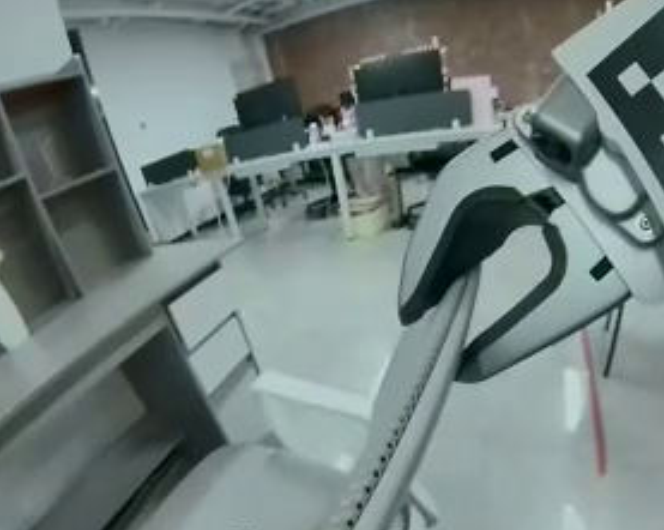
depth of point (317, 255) 2828 millimetres
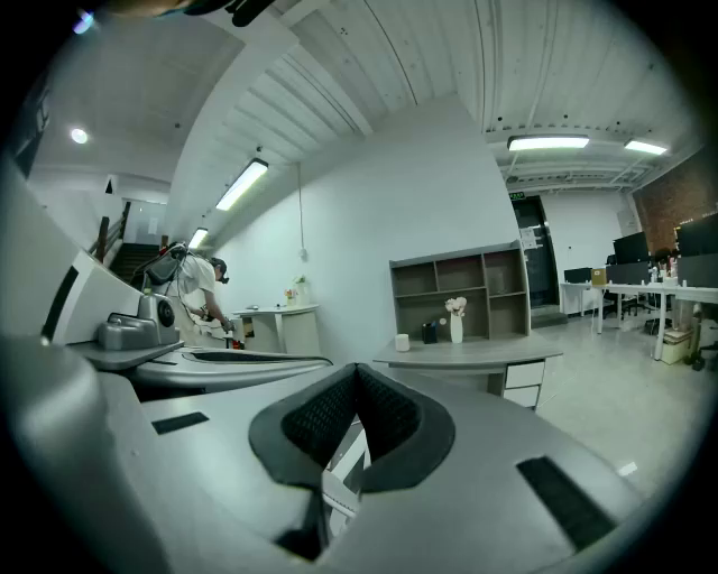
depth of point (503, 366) 622 millimetres
